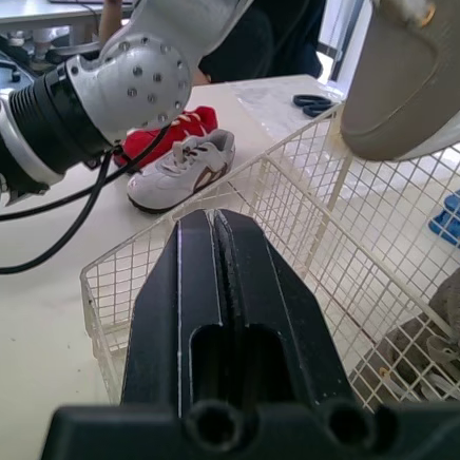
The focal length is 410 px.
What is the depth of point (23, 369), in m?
0.342
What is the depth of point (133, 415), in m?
0.049
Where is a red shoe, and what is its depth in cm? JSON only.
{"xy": [198, 122], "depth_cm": 57.9}
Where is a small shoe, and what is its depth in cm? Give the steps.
Position in the image: (198, 159)
Opposite edges: (132, 202), (233, 137)
Size in the image = √((233 − 132)² + (202 − 137)²) = 120 px
Actual size ≈ 16.1 cm
Depth = focal length × actual size / size in the image = 410 × 16.1 / 120 = 55.0 cm
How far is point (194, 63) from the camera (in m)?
0.243
